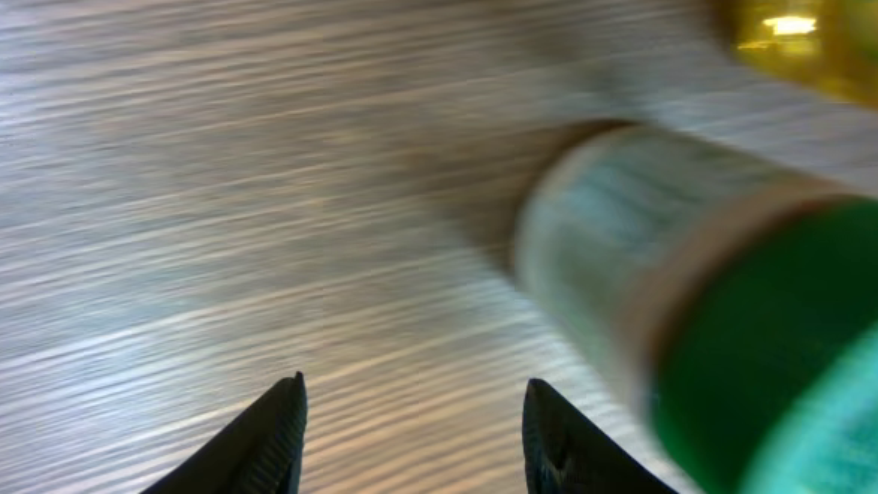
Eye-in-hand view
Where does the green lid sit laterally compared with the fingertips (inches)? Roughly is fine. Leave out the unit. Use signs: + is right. +2
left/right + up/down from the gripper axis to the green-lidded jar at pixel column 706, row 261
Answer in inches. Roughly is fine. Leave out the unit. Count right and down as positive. (+2, -1)
